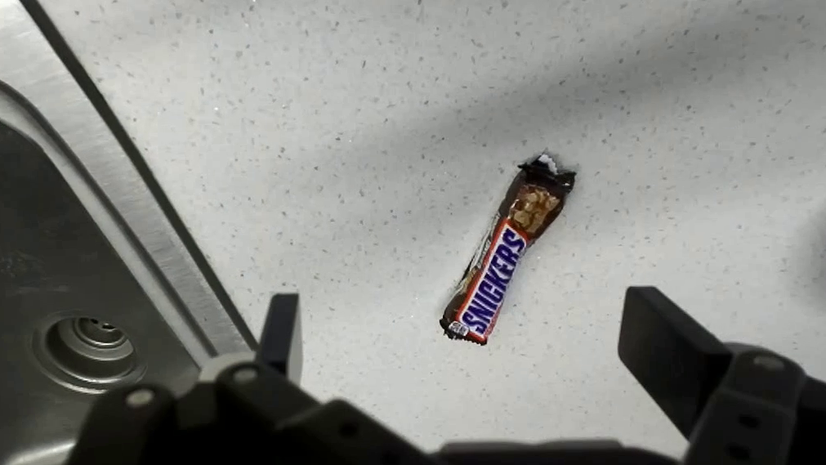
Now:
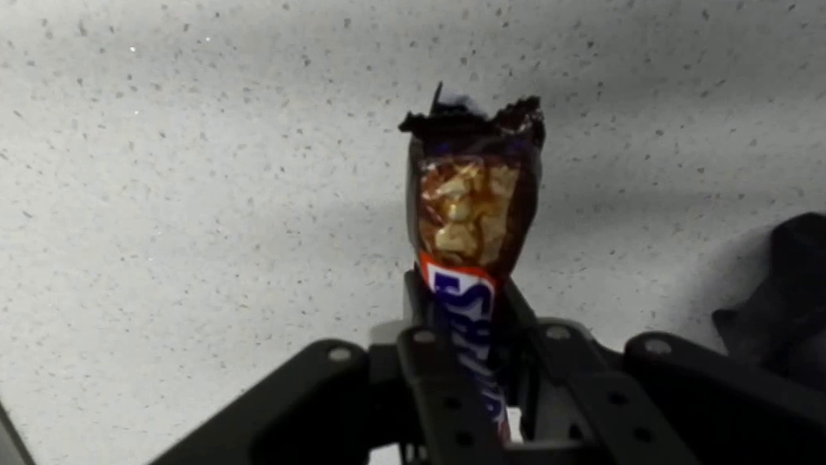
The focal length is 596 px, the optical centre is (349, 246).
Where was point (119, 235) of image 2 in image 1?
[391, 306]
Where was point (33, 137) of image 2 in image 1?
[335, 262]
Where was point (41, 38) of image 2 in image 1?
[338, 205]
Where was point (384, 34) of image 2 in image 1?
[549, 141]
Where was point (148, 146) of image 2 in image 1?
[406, 247]
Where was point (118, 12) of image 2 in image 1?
[383, 178]
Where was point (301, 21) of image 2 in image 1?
[496, 149]
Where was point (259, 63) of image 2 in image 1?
[472, 180]
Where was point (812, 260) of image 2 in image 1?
out of view
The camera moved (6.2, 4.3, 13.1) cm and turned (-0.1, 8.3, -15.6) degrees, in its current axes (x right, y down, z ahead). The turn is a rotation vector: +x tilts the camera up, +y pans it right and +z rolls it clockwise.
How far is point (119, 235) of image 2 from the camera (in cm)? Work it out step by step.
In image 1: (391, 306)
Lens distortion: small
Without the rotation = (391, 306) rotated by (0.1, -8.3, 15.6) degrees = (288, 302)
Disparity in x = 288 - 119 = 169 px
Pixels from centre = 288 - 349 = -61 px
Depth = (focal length * move right - pixels from centre * move ahead) / disparity = (596 * 6.2 - (-61) * 13.1) / 169 = (3695.2 - (-799.1)) / 169 = 4494.3 / 169 = 26.6 cm
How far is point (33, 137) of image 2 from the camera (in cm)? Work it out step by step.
In image 1: (335, 262)
Lens distortion: small
Without the rotation = (335, 262) rotated by (0.1, -8.3, 15.6) degrees = (245, 245)
Disparity in x = 245 - 33 = 212 px
Pixels from centre = 245 - 349 = -104 px
Depth = (focal length * move right - pixels from centre * move ahead) / disparity = (596 * 6.2 - (-104) * 13.1) / 212 = (3695.2 - (-1362.4)) / 212 = 5057.6 / 212 = 23.9 cm
